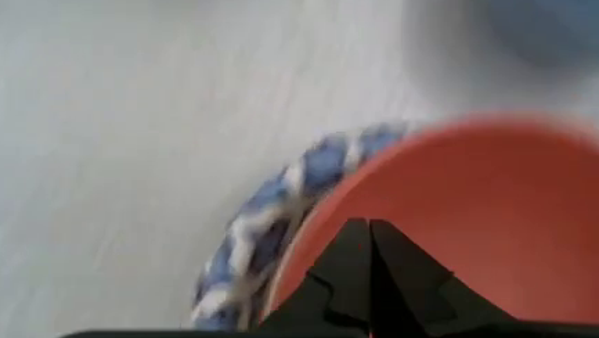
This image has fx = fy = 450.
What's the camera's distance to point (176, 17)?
Point (176, 17) is at a depth of 261 millimetres.
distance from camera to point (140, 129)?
The camera is separated from point (140, 129) by 245 millimetres.
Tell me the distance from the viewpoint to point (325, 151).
Seen from the camera, point (325, 151) lies at a depth of 192 millimetres.
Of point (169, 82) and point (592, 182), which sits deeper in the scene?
From the camera's viewpoint, the farther of point (169, 82) and point (592, 182) is point (169, 82).
